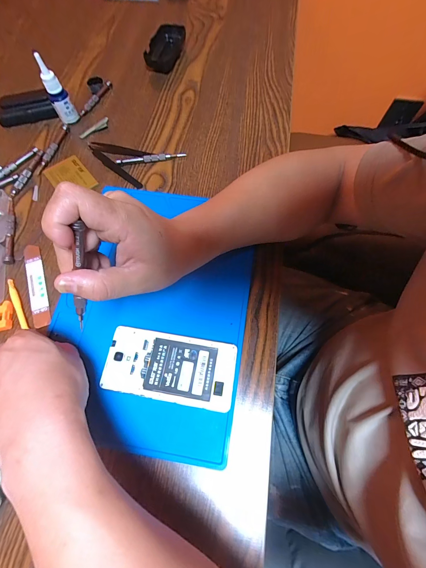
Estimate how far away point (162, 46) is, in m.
0.49
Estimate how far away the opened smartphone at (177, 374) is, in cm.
30.0
